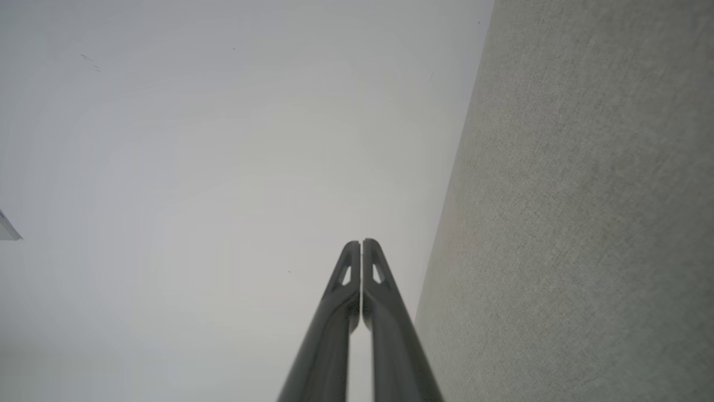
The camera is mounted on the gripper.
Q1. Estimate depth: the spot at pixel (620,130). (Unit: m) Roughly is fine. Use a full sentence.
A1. The camera sees the spot at pixel (620,130) at a depth of 0.14 m.

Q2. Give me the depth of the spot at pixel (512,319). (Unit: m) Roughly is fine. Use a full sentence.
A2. In this image, the depth of the spot at pixel (512,319) is roughly 0.23 m.

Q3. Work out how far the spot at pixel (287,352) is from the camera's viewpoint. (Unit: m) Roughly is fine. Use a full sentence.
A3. The range from the camera to the spot at pixel (287,352) is 0.80 m.

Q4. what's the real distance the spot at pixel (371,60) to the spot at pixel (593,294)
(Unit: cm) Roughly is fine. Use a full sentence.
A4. The segment joining the spot at pixel (371,60) and the spot at pixel (593,294) has a length of 45 cm.

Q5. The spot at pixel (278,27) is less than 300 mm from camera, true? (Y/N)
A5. N

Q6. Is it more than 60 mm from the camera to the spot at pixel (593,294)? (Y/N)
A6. Y

